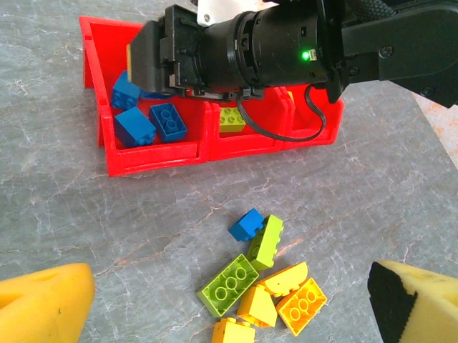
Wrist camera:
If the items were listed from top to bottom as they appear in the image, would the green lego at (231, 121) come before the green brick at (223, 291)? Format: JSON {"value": "yes"}
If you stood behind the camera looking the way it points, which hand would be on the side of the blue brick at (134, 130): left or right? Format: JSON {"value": "left"}
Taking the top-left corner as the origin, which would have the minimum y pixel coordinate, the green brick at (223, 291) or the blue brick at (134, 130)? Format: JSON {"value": "the blue brick"}
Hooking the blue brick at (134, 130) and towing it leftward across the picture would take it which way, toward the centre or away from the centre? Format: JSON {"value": "away from the centre"}
